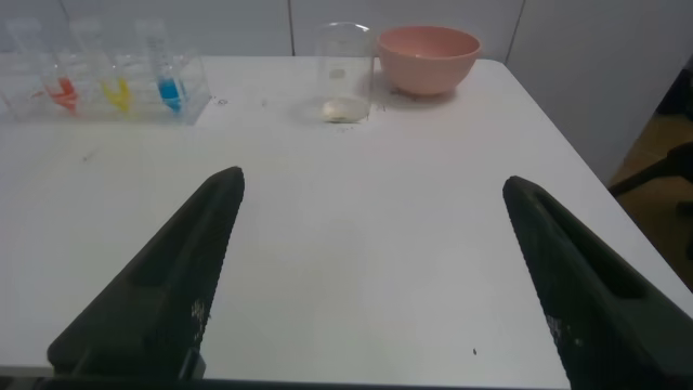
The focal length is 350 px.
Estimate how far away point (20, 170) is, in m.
0.392
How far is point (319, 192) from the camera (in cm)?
36.6
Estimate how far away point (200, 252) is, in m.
0.086
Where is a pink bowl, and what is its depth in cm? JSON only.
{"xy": [444, 49], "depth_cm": 55.7}
